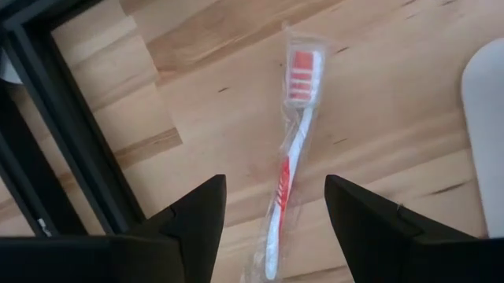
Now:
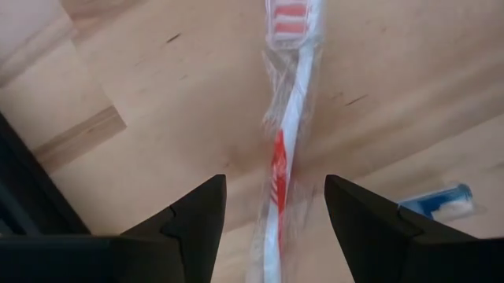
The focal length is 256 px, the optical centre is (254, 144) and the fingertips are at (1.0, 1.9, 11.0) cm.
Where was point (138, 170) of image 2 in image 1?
[186, 173]
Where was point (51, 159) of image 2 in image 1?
[125, 159]
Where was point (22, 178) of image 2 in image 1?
[109, 171]
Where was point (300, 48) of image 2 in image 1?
[304, 109]
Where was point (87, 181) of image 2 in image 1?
[148, 176]
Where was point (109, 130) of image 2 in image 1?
[170, 144]
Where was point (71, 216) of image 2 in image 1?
[132, 200]
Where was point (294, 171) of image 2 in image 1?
[294, 184]
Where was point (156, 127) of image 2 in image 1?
[203, 146]
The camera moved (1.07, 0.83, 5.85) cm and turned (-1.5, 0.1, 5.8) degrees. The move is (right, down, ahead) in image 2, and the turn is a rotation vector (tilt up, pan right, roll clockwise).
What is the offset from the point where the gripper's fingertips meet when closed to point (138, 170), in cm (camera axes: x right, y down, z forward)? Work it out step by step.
In image 1: (186, 173)
Lens distortion: small
Without the rotation = (186, 173) rotated by (1.5, -0.1, -5.8) degrees = (189, 173)
Disparity in x = 189 - 138 = 51 px
Pixels from centre = 189 - 254 = -65 px
Depth = (focal length * move right - pixels from centre * move ahead) / disparity = (256 * 1.07 - (-65) * 5.85) / 51 = (273.92 - (-380.25)) / 51 = 654.17 / 51 = 12.8 cm
Right of the camera = (x - centre x) * depth / focal length = (138 - 254) * 12.8 / 256 = -5.8 cm
Down from the camera = (y - centre y) * depth / focal length = (170 - 144) * 12.8 / 256 = 1.3 cm
From the fingertips = (right, down, depth) - fingertips = (-5.8, 1.3, 12.8) - (1.0, 1.9, 11.0) = (-6.8, -0.6, 1.8) cm
Would closing now pinch that exact spot? no
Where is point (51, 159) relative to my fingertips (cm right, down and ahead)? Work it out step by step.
In image 1: (125, 159)
Lens distortion: small
Without the rotation = (125, 159) rotated by (1.5, -0.1, -5.8) degrees = (127, 165)
Disparity in x = 127 - 51 = 76 px
Pixels from centre = 127 - 254 = -127 px
Depth = (focal length * move right - pixels from centre * move ahead) / disparity = (256 * 1.07 - (-127) * 5.85) / 76 = (273.92 - (-742.95)) / 76 = 1016.87 / 76 = 13.4 cm
Right of the camera ≈ -10.8 cm
Down from the camera ≈ 0.8 cm
From the fingertips = (right, down, depth) - fingertips = (-10.8, 0.8, 13.4) - (1.0, 1.9, 11.0) = (-11.8, -1.1, 2.4) cm
Would closing now pinch that exact spot? no
